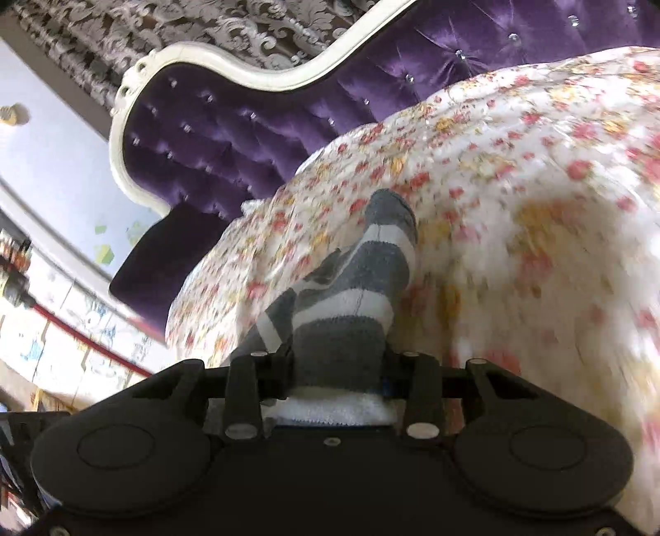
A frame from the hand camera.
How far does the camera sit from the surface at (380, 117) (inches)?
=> Roughly 19.1 in
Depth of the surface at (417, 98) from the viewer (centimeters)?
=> Roughly 41.1 cm
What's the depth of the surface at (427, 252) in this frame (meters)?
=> Roughly 0.230 m
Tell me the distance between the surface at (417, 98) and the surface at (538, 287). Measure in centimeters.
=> Roughly 37.9 cm
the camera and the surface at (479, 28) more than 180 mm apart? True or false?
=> True
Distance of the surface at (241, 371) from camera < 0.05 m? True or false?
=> False
